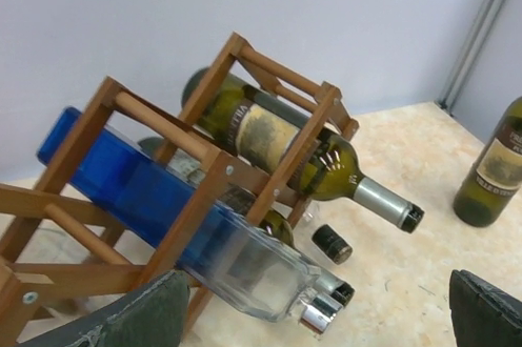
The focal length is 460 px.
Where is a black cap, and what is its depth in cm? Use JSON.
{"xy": [329, 242], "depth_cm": 55.9}
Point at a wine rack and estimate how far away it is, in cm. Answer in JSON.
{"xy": [13, 286], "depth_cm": 22.1}
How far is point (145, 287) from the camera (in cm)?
12.6
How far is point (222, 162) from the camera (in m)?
0.327
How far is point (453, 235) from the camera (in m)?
0.688
